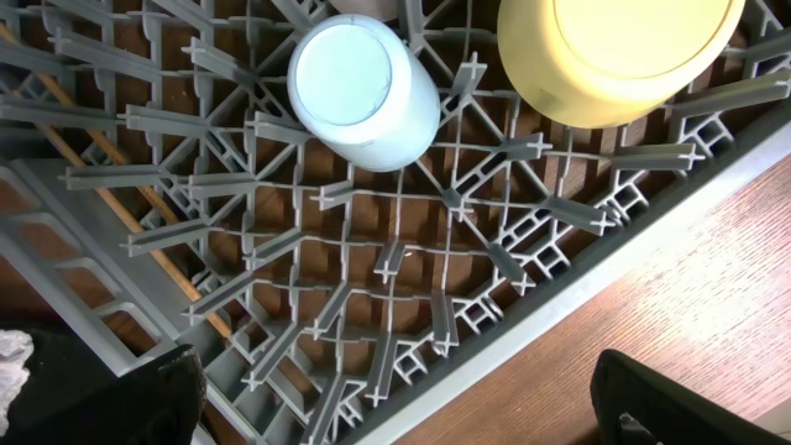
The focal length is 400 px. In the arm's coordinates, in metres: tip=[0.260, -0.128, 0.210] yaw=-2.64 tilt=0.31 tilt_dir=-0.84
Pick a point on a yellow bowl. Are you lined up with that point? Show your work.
Yellow bowl: pixel (600, 56)
Going straight down, the gripper lands at: (415, 231)
Error right in the picture: about 0.093 m
Error up in the picture: about 0.103 m
Picture right, in the arm's axes = (cos(yaw), sin(yaw)) = (cos(-2.64), sin(-2.64)) = (-0.877, -0.481)
Picture up, in the arm's axes = (-sin(yaw), cos(yaw)) = (0.481, -0.877)
Move = error right * picture right + error up * picture up = 0.093 * (-0.877, -0.481) + 0.103 * (0.481, -0.877) = (-0.032, -0.135) m
Target = tip + move = (0.260, -0.128) + (-0.032, -0.135) = (0.228, -0.263) m
Distance to move = sqrt((-0.032)^2 + (-0.135)^2) = 0.139 m
Lined up (within 0.02 m)? 0.139 >= 0.02, so no
